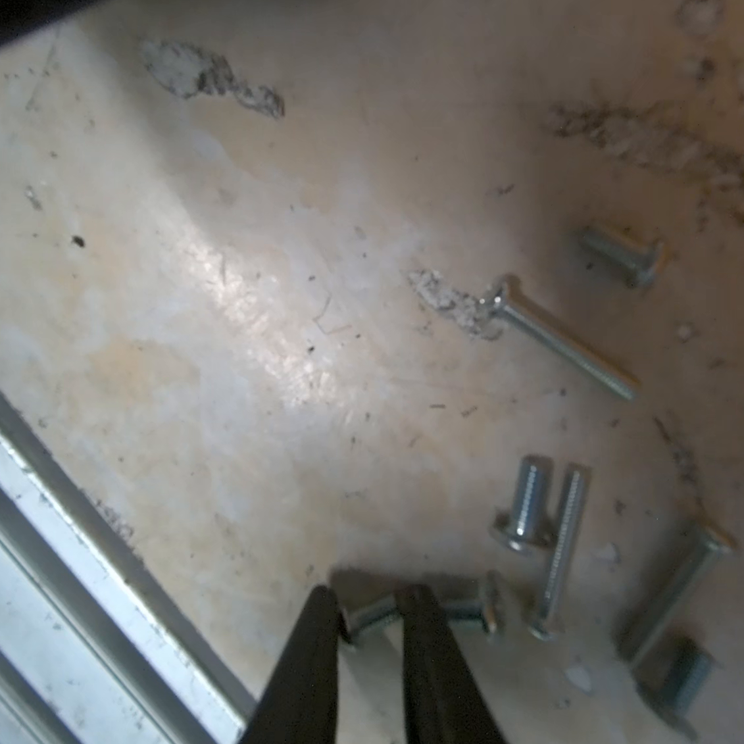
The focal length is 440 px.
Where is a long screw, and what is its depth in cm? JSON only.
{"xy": [541, 618], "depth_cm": 9.2}
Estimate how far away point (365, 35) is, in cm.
7.9
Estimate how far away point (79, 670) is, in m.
0.108
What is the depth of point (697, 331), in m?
0.082
